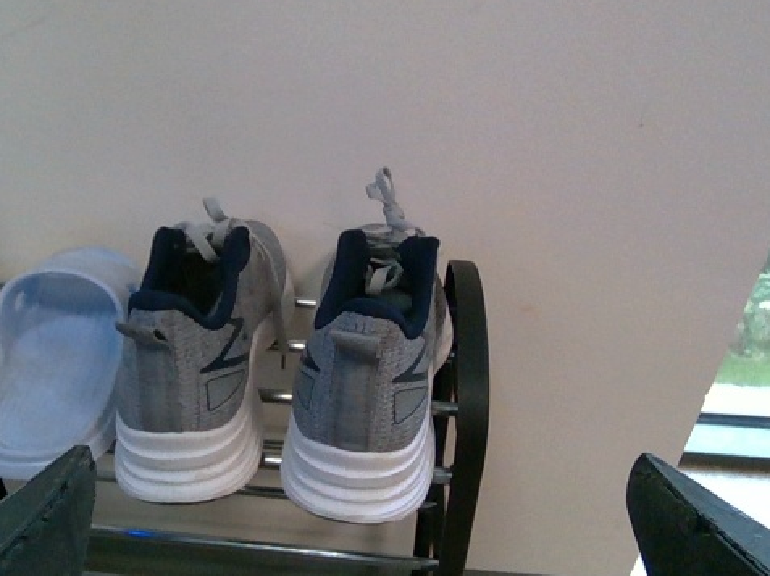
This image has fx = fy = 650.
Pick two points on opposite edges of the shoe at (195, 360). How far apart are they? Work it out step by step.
Physical span ≈ 18.7 cm
Edge pixels: (165, 502), (226, 217)
Apparent span = √((226 − 165)² + (502 − 217)²) = 291 px
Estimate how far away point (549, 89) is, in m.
0.48
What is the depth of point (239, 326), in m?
0.36
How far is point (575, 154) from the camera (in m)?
0.50
